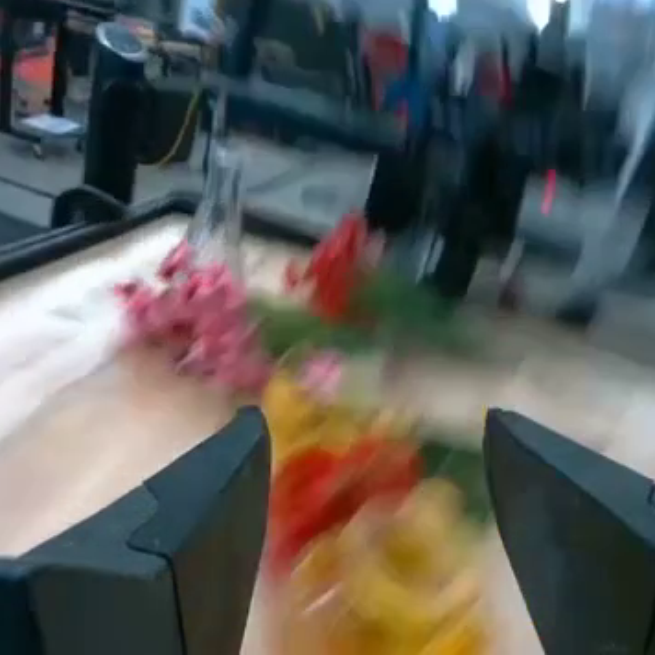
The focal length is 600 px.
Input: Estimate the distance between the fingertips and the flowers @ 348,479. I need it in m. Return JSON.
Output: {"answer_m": 0.199}
